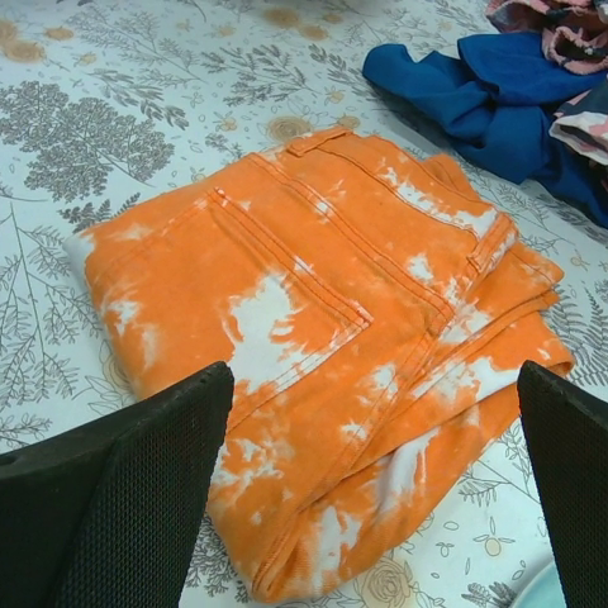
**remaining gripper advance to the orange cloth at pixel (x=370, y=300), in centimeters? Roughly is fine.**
12 cm

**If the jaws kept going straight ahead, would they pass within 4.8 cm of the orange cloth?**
no

